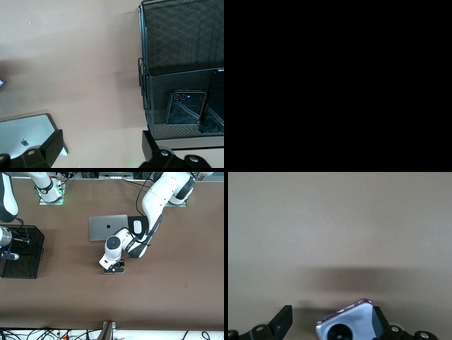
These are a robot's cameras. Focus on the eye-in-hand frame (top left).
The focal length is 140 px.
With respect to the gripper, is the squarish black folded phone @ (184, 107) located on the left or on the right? Right
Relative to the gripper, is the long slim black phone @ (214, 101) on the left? No
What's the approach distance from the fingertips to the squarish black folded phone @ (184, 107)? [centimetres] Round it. 13 centimetres
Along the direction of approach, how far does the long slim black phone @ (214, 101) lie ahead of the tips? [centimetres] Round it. 12 centimetres
